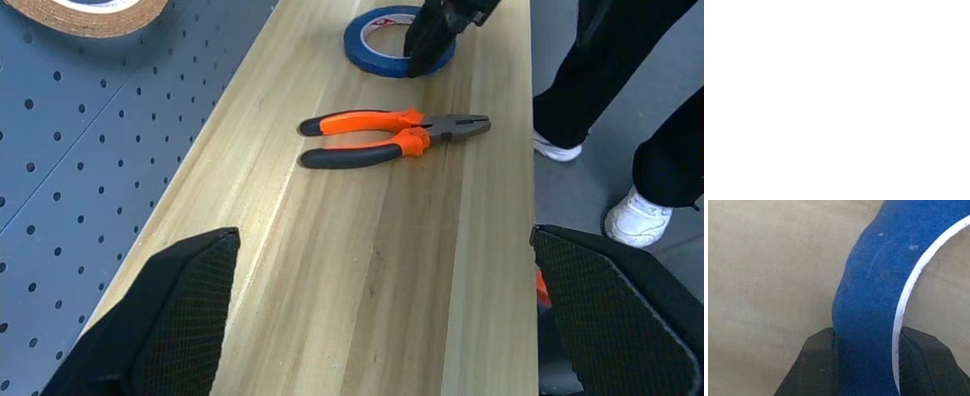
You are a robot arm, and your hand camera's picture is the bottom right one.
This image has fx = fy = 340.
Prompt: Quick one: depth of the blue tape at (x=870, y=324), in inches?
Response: Depth: 3.7 in.

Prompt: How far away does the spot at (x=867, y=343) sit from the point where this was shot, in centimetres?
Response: That's 9.3 cm.

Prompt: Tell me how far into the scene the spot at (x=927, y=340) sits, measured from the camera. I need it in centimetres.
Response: 8.5 cm, roughly.

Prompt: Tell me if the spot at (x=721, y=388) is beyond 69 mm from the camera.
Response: Yes

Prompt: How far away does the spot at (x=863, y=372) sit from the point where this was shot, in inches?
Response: Roughly 3.7 in from the viewpoint.

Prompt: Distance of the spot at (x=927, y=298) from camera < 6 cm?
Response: No

